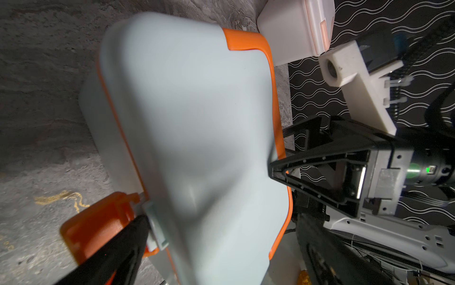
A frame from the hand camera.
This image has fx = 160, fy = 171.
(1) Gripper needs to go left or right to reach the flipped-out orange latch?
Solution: Looks like left.
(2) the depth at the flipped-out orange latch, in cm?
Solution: Around 8.3 cm.
